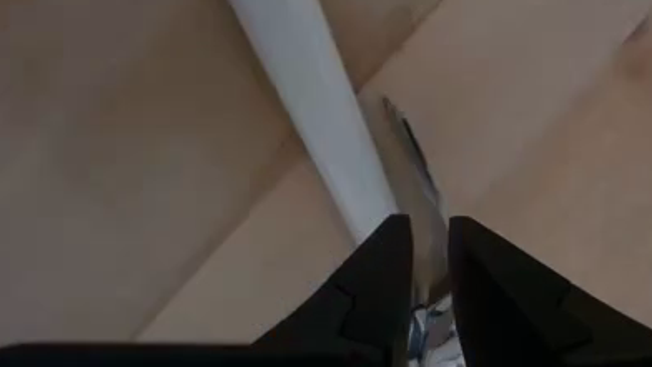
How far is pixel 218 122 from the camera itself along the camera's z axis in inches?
5.24

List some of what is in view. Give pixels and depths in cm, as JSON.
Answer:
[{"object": "handle", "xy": [295, 55], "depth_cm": 12.3}]

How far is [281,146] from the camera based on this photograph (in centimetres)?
13.7

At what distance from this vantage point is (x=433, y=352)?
0.158 meters

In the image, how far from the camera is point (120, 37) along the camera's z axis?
123mm

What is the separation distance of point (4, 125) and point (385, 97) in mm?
87

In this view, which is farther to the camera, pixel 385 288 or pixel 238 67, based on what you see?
pixel 238 67

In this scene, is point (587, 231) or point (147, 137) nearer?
point (147, 137)

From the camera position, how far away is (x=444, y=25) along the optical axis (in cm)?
13.3

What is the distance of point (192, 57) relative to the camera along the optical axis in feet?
0.417

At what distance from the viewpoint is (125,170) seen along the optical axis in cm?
13.4

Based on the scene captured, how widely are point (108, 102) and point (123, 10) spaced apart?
21 millimetres

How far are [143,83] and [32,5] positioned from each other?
27 millimetres

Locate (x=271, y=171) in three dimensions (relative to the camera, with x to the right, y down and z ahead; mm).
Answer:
(-13, -3, 139)

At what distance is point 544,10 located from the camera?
0.136 metres

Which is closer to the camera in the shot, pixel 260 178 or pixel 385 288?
pixel 385 288

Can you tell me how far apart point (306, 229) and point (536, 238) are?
0.230 feet

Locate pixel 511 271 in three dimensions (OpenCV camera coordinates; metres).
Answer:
(0.027, 0.013, 0.076)
